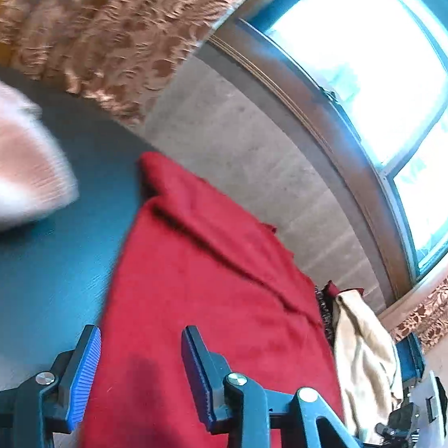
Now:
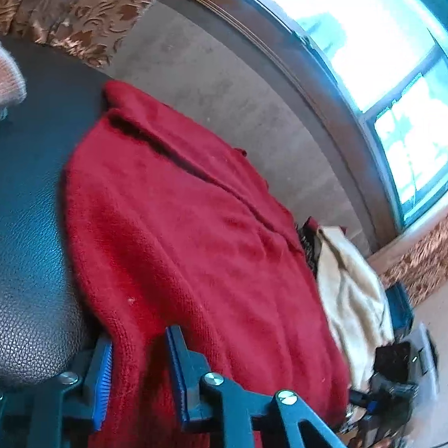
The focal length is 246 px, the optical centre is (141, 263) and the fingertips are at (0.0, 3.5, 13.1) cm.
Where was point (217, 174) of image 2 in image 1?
[251, 264]
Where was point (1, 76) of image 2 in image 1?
[45, 178]
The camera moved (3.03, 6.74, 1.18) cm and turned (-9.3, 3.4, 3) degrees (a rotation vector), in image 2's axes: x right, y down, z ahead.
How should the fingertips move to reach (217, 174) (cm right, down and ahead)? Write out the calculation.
In image 1: (251, 264)
Lens distortion: too large to triangulate
Depth: about 30.6 cm
Right of the camera: about 10.2 cm
Down from the camera: about -12.1 cm
Offset = (right, down, depth) - fingertips = (10.2, -12.1, 30.6) - (0.0, 3.5, 13.1) = (10.2, -15.6, 17.5) cm
If I closed now, would that point be between the fingertips? no
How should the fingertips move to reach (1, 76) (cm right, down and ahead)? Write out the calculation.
In image 1: (45, 178)
Lens distortion: too large to triangulate
Depth: about 12.8 cm
Right of the camera: about -11.2 cm
Down from the camera: about -14.9 cm
Offset = (right, down, depth) - fingertips = (-11.2, -14.9, 12.8) - (0.0, 3.5, 13.1) = (-11.2, -18.4, -0.3) cm
If I closed now, would that point be between the fingertips? no
